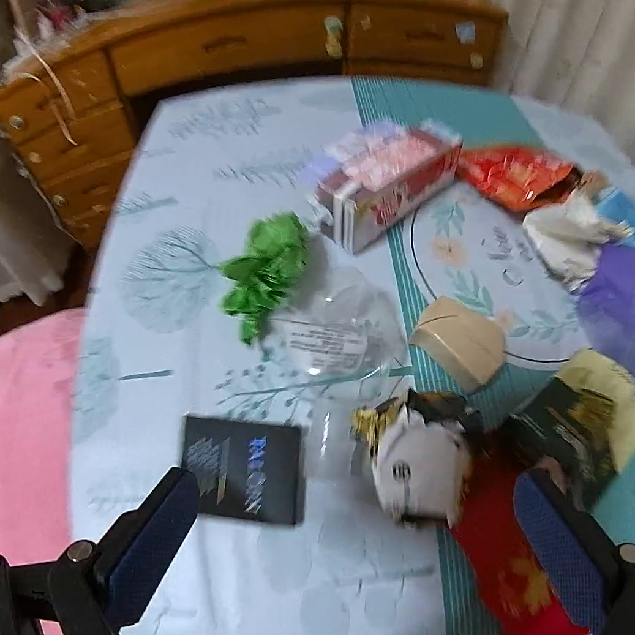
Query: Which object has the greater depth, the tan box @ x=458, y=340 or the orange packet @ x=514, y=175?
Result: It would be the orange packet.
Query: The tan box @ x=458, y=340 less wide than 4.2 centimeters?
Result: No.
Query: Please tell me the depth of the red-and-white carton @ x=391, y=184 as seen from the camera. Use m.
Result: Roughly 0.24 meters from the viewpoint.
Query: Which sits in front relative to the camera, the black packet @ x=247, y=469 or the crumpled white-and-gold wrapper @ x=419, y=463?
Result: The crumpled white-and-gold wrapper is the nearer one.
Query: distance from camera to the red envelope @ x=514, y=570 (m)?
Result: Around 0.18 meters.
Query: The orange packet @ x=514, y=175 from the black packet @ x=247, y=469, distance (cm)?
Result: About 33 centimeters, straight-line.
